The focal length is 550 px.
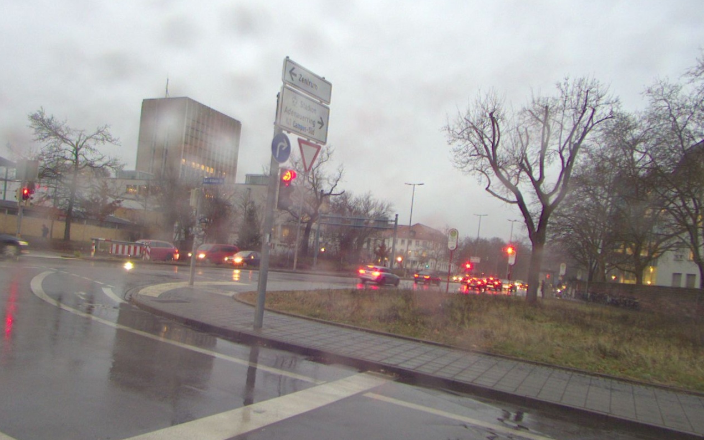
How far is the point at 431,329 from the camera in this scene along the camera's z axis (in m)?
13.1

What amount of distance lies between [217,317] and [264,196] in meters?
2.77

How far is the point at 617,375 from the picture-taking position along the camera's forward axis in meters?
10.1

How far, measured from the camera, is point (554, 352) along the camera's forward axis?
446 inches

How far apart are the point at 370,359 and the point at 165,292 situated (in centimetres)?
847

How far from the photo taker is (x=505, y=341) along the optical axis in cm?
1207

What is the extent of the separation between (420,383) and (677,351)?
7483 millimetres

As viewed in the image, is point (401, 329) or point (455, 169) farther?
point (455, 169)

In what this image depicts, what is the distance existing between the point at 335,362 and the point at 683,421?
15.7ft

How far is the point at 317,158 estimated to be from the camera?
11833 millimetres

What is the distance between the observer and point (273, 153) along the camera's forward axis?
10.9m

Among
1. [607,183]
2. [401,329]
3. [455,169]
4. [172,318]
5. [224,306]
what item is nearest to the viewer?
[172,318]

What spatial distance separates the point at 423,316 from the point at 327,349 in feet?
16.9

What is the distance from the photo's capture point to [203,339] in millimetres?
9399

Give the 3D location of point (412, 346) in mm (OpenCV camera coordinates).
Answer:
(1171, 2436, 11035)

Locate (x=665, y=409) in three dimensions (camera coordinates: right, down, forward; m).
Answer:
(4.43, 2.63, 8.28)

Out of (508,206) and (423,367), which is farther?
(508,206)

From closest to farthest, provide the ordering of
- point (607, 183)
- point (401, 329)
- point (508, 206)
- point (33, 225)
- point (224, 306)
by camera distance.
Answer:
point (401, 329), point (224, 306), point (508, 206), point (607, 183), point (33, 225)

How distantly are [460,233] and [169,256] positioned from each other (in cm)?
1663

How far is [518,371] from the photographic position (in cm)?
969

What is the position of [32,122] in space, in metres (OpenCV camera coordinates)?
(-29.47, -8.78, 48.05)

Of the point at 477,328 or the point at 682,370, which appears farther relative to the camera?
the point at 477,328

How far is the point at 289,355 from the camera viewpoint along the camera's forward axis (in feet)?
29.6
